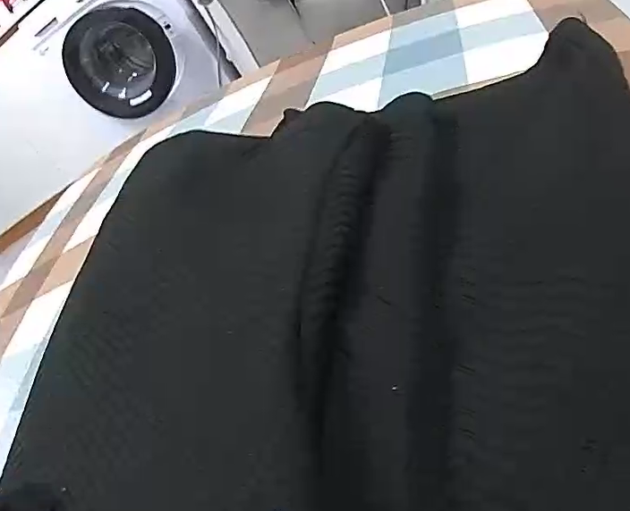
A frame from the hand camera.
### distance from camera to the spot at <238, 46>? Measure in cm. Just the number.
173.9

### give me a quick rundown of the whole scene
A large piece of black fabric, probably a garment, fills most of the view, with raised folds running down the middle. It lies on a surface covered with a brown, white and light-blue checked cloth. A white front-loading washing machine with a dark round door is in the background at upper left.

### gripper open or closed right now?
Can't tell, the jaws aren't clearly visible in this view.

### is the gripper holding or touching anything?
Can't confirm any grip or contact, since there's only a small dark shape in the bottom-left corner that may or may not be part of the gripper.

